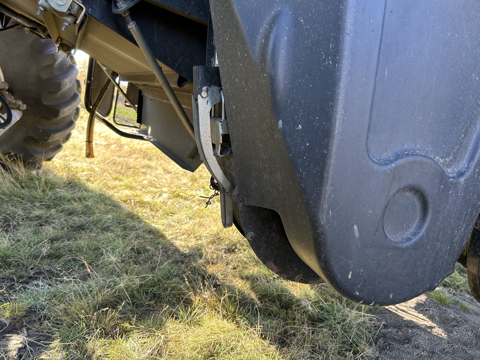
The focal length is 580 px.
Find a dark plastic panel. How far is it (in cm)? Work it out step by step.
Pixel: (167, 129)
Endpoints: (140, 86), (194, 170)
Span in pixels = √((194 − 140)² + (170 − 86)²) = 100 px
Physical span ≈ 78.3 cm
Distance = focal length × physical span ÷ span in pixels = 580 × 78.3 ÷ 100 = 454.1 cm
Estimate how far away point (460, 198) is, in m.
2.651
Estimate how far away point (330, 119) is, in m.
2.447
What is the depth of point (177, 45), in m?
3.262
